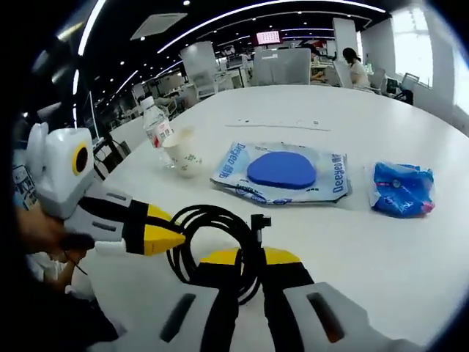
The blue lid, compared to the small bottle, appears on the right side in the image.
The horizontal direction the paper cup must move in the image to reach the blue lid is right.
